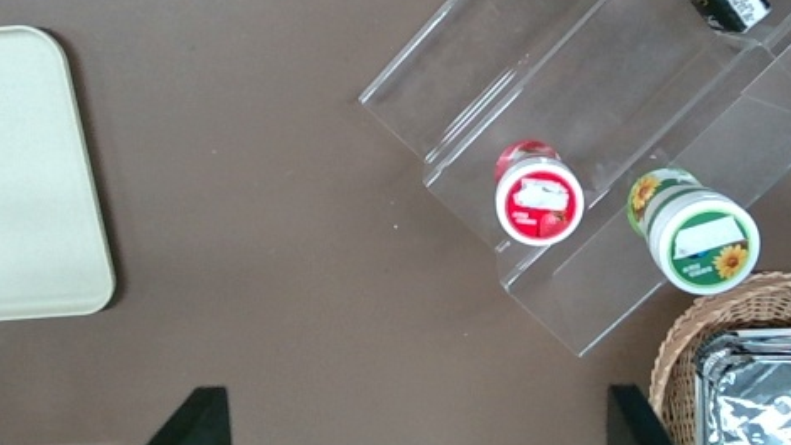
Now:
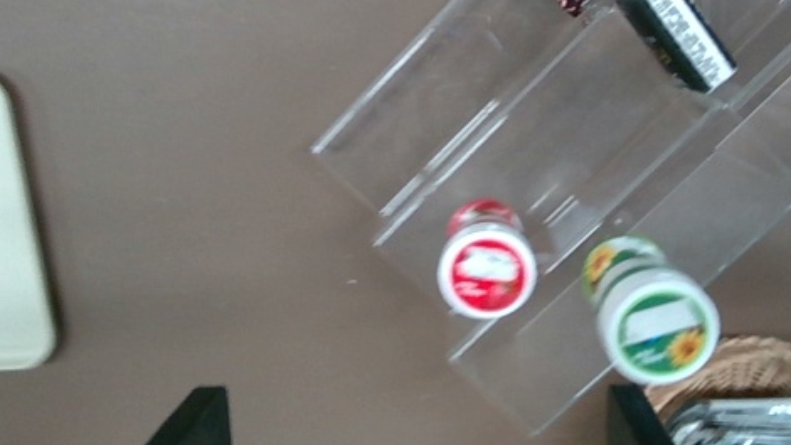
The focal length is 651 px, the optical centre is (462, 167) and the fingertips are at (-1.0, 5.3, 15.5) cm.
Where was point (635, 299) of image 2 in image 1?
[684, 217]
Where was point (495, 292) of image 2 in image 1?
[548, 220]
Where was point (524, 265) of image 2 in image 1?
[574, 195]
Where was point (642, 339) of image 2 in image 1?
[690, 254]
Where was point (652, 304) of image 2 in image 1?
[699, 221]
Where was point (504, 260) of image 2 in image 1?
[555, 191]
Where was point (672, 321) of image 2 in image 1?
[718, 236]
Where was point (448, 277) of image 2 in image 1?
[504, 207]
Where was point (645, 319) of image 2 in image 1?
[693, 235]
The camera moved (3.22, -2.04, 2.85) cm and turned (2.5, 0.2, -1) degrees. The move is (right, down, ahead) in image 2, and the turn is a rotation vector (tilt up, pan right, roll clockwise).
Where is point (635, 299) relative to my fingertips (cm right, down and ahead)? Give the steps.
Same point in image 1: (684, 217)
Lens distortion: small
Without the rotation = (684, 217) rotated by (-2.5, -0.2, 1) degrees = (681, 249)
Shift in y = 249 - 299 = -50 px
Pixels from centre = 249 - 167 = 82 px
Depth = (focal length * move down - pixels from centre * move ahead) / shift = (651 * (-2.04) - 82 * 2.85) / (-50) = (-1328.04 - 233.7) / (-50) = -1561.74 / (-50) = 31.2 cm
Right of the camera = (x - centre x) * depth / focal length = (635 - 462) * 31.2 / 651 = 8.3 cm
Down from the camera = (y - centre y) * depth / focal length = (299 - 167) * 31.2 / 651 = 6.3 cm
Offset = (right, down, depth) - fingertips = (8.3, 6.3, 31.2) - (-1.0, 5.3, 15.5) = (9.3, 1.0, 15.7) cm
Between the fingers? no
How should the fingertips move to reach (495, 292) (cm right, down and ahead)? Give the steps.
Same point in image 1: (548, 220)
Lens distortion: small
Without the rotation = (548, 220) rotated by (-2.5, -0.2, 1) degrees = (545, 250)
Shift in x = 545 - 495 = 50 px
Pixels from centre = 545 - 462 = 83 px
Depth = (focal length * move right - pixels from centre * move ahead) / shift = (651 * 3.22 - 83 * 2.85) / 50 = (2096.22 - 236.55) / 50 = 1859.67 / 50 = 37.2 cm
Right of the camera = (x - centre x) * depth / focal length = (495 - 462) * 37.2 / 651 = 1.9 cm
Down from the camera = (y - centre y) * depth / focal length = (292 - 167) * 37.2 / 651 = 7.1 cm
Offset = (right, down, depth) - fingertips = (1.9, 7.1, 37.2) - (-1.0, 5.3, 15.5) = (2.9, 1.8, 21.7) cm
Between the fingers? no
